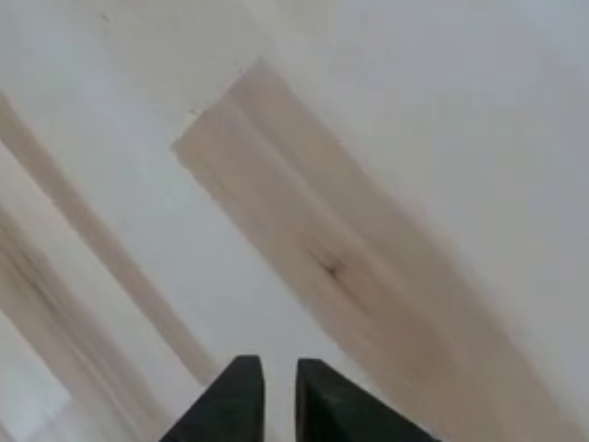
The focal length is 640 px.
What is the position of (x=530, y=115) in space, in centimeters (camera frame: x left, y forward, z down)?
(-5.8, 17.1, -2.6)

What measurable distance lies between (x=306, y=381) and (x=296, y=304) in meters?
0.099

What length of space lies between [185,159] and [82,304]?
62 mm

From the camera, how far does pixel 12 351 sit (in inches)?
8.64

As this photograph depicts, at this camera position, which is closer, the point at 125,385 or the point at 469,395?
the point at 469,395

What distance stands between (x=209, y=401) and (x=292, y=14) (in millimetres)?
126

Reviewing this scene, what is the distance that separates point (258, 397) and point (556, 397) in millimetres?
119

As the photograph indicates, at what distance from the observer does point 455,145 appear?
0.176 metres

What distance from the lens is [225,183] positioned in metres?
0.193

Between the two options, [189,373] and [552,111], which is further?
[189,373]

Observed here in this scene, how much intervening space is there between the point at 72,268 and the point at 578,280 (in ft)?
0.494

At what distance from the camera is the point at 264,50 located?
0.185m

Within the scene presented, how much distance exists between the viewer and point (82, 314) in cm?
21.0

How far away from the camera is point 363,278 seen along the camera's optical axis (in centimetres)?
18.6

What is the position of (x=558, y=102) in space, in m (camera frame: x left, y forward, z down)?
(-0.064, 0.169, -0.029)

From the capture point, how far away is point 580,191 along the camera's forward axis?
0.171 meters

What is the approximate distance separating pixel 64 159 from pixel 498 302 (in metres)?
0.138

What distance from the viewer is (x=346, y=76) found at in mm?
181

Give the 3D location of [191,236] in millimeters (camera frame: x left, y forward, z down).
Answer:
(32, 197, 5)

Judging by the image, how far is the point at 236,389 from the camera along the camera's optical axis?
0.089m

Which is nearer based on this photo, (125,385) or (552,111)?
(552,111)
